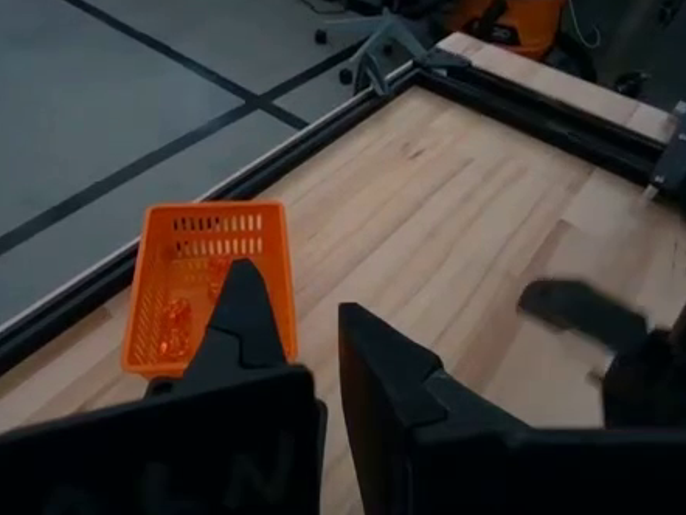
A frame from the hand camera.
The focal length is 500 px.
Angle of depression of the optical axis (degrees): 49
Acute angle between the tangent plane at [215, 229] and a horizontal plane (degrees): 81
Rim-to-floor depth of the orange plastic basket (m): 0.055
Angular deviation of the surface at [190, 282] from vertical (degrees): 82
